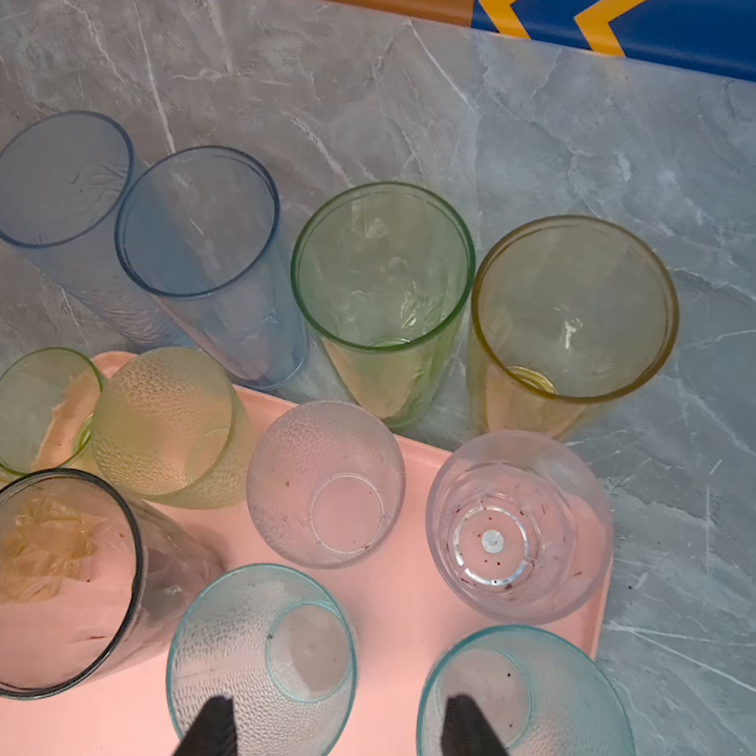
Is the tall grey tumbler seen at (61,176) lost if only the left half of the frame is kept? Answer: no
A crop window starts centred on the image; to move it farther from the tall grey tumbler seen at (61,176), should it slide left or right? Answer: right
